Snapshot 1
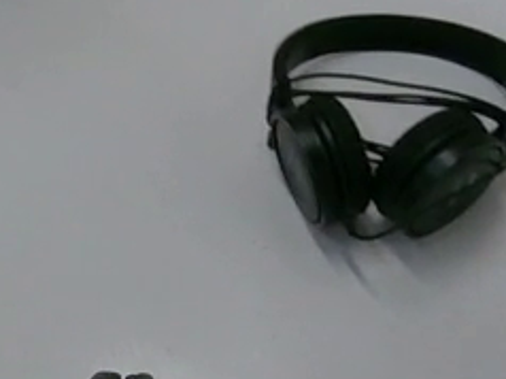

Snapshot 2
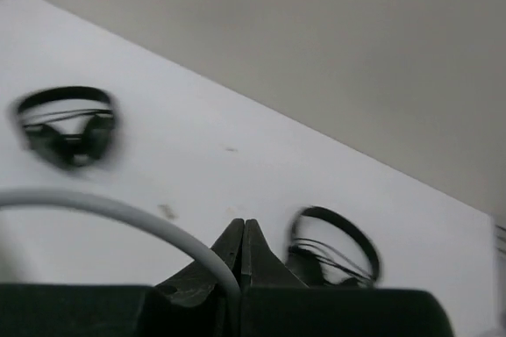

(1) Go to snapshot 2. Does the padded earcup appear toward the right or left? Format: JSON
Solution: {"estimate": "left"}
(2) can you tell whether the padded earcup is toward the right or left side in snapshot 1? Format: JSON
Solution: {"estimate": "right"}
